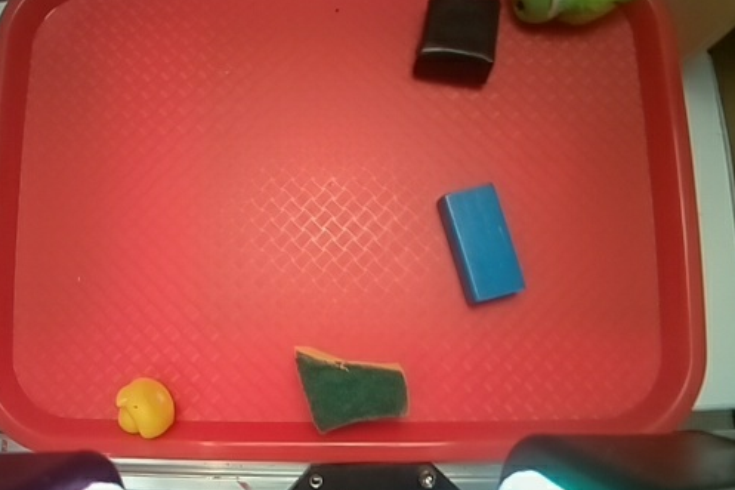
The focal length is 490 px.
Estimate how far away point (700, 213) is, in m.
0.28
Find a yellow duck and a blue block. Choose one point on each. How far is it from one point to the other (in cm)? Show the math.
Yellow duck: pixel (145, 407), depth ≈ 26.1 cm
Blue block: pixel (482, 243), depth ≈ 27.0 cm
Offset in the image plane ≈ 20.5 cm
Depth offset = 27.0 - 26.1 = 0.9 cm
Straight-line distance = √(offset in the image plane² + depth offset²) = √(20.5² + 0.9²) = 20.5 cm
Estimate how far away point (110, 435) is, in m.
0.28
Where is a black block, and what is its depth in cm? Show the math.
Position in the image: (457, 36)
Edge pixels: (421, 32), (496, 43)
Span in pixels = √((496 - 421)² + (43 - 32)²) = 76 px
Actual span ≈ 4.4 cm
Distance = focal length · actual span / span in pixels = 490 · 4.4 / 76 = 28.4 cm
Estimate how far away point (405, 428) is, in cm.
27.5
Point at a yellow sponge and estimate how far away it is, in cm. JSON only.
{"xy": [354, 388], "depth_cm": 25.5}
